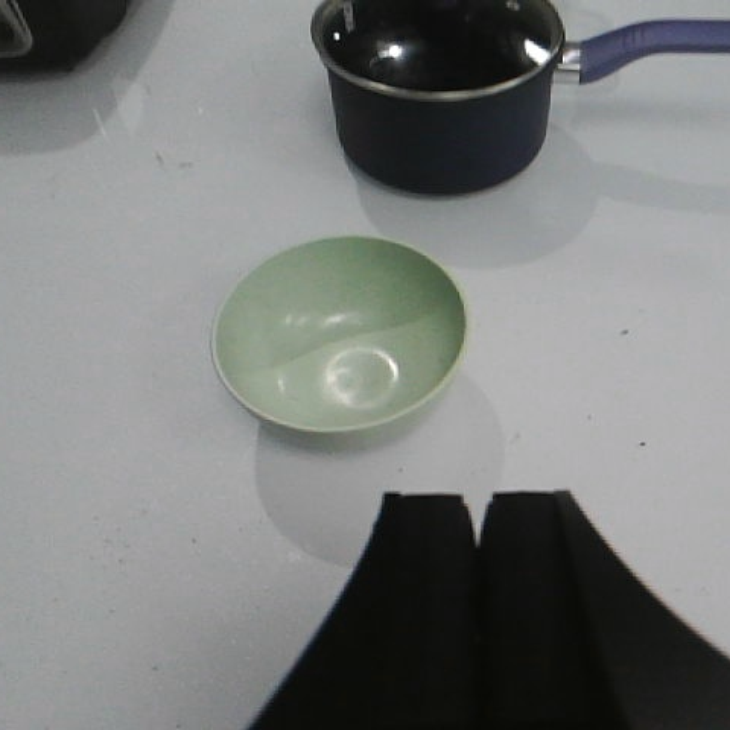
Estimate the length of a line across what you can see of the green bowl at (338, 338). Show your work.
Physical size ~ 13.4 cm
Edges: (213, 335), (464, 335)
Size in the image = 464 - 213 = 251 px
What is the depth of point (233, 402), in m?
0.43
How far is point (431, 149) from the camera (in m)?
0.50
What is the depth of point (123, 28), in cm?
66.8
